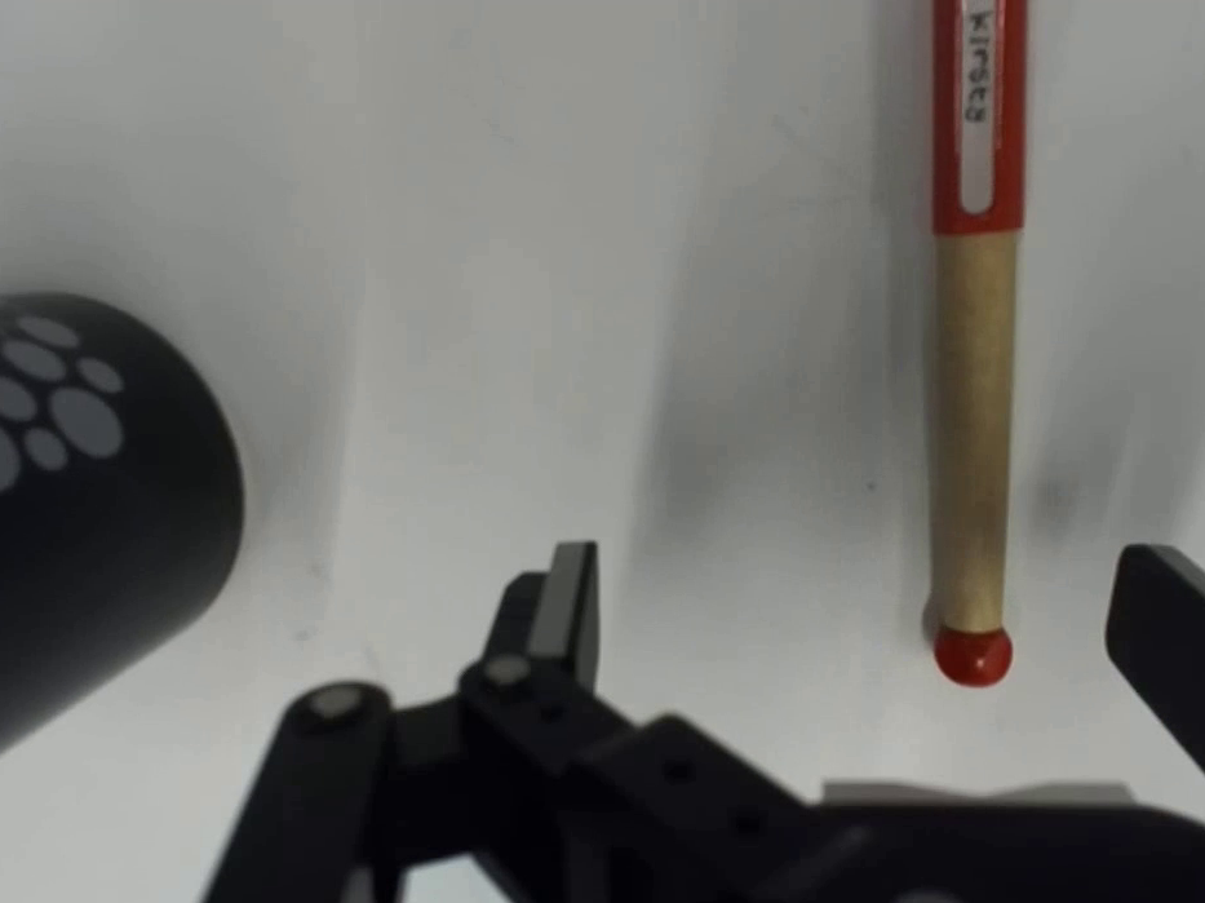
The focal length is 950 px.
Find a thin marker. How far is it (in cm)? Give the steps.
Position in the image: (975, 341)
Opposite edges: (933, 343), (1014, 343)
Span in pixels = 1014 - 933 = 81 px
Real span ≈ 1.4 cm
Depth = focal length × real span / span in pixels = 950 × 1.4 / 81 = 16.4 cm
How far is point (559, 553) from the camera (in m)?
0.149
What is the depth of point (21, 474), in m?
0.146
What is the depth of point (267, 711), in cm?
21.6
